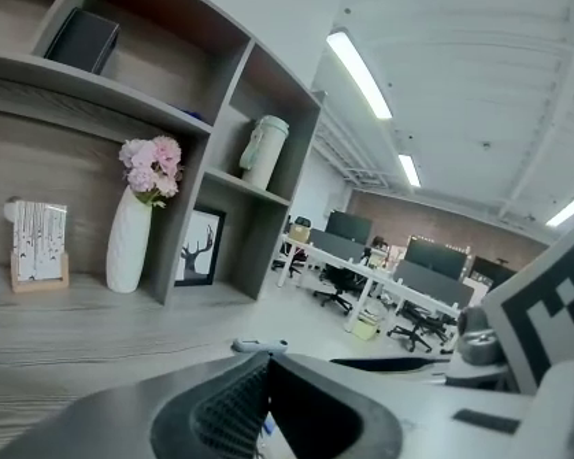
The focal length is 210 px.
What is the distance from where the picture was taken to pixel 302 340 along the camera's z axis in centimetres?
40.5

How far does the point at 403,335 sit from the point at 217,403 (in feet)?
11.558

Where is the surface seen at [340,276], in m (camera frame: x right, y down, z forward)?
(0.810, 0.689, 3.032)

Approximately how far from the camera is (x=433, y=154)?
3.053 metres

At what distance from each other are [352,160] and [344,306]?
3110mm

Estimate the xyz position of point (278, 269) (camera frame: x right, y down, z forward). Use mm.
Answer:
(-160, 795, 4078)

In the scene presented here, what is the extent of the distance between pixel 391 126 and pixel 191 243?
11.328 ft

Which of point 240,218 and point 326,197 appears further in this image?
point 326,197

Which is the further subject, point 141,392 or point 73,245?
point 73,245

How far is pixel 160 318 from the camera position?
29.6 centimetres

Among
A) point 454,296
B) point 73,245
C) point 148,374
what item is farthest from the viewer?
point 454,296

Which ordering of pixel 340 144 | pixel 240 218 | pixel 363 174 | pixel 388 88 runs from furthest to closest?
pixel 363 174 > pixel 340 144 > pixel 388 88 > pixel 240 218

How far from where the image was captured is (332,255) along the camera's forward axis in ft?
8.444

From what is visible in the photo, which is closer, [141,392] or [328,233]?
[141,392]

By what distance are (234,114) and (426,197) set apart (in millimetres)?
5081

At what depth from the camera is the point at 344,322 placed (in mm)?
2487

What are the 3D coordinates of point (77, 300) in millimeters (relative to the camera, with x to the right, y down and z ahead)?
(-341, 109, 227)

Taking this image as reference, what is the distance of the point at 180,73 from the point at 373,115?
3.112 metres

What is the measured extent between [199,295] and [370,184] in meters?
5.305

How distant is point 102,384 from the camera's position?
0.132m

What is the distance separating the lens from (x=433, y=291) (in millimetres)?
1804

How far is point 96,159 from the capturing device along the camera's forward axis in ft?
0.950

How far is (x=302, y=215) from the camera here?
4.689m
